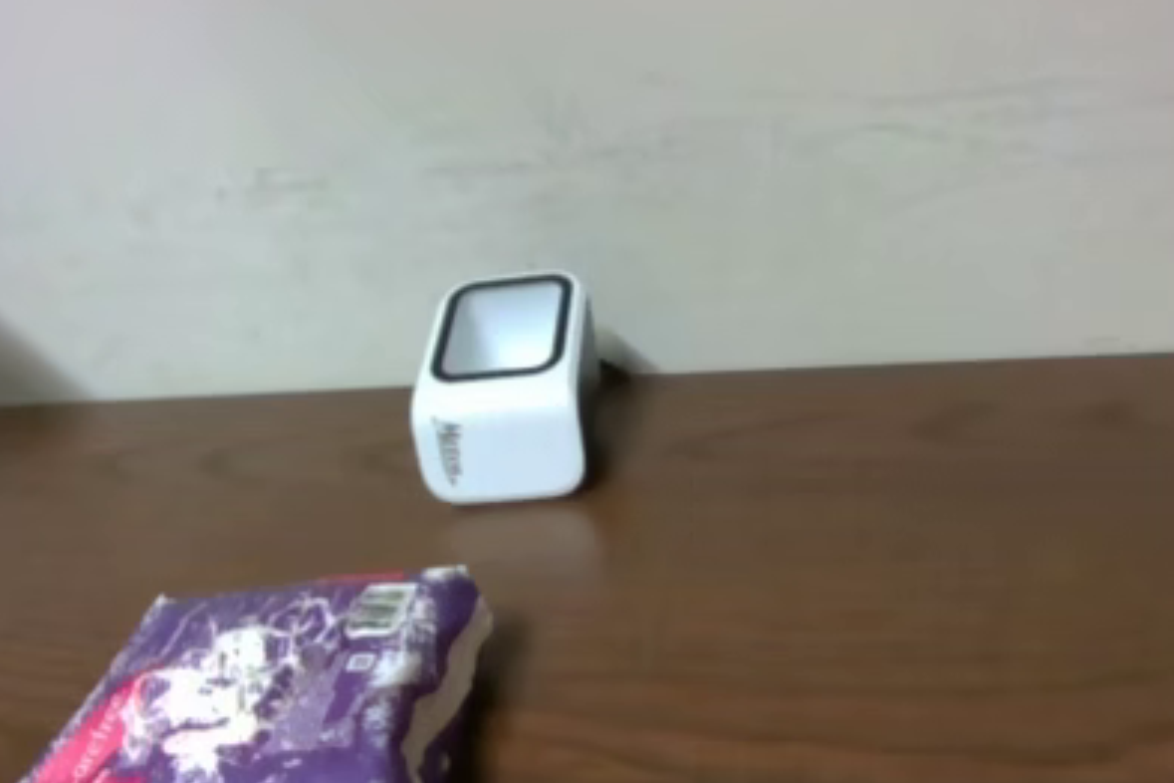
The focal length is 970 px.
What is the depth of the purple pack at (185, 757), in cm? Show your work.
Real size ≈ 12.7 cm
Endpoints: (33, 768), (453, 738)
Apparent size = √((453 - 33)² + (768 - 738)²) = 421 px
Distance = focal length × real size / apparent size = 970 × 12.7 / 421 = 29.3 cm
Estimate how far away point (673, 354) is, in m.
0.63
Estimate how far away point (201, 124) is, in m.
0.61
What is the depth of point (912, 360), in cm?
60.1
